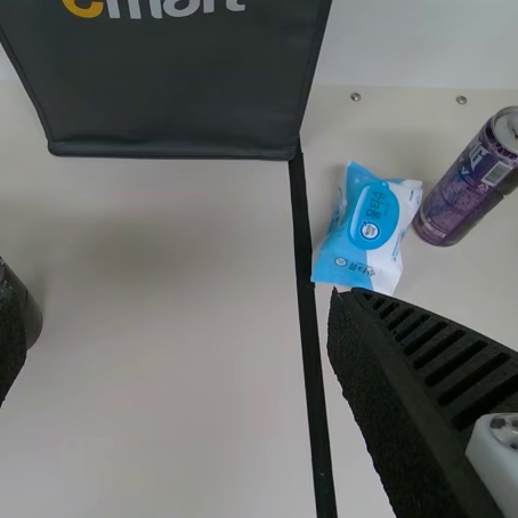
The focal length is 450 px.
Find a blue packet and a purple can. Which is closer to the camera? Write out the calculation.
Blue packet: pixel (374, 210), depth ~ 44.4 cm
Purple can: pixel (517, 142), depth ~ 36.3 cm
Depths: 36.3 < 44.4
Answer: purple can
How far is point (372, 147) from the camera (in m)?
0.551
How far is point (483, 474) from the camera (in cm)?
6.0
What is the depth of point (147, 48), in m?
0.402
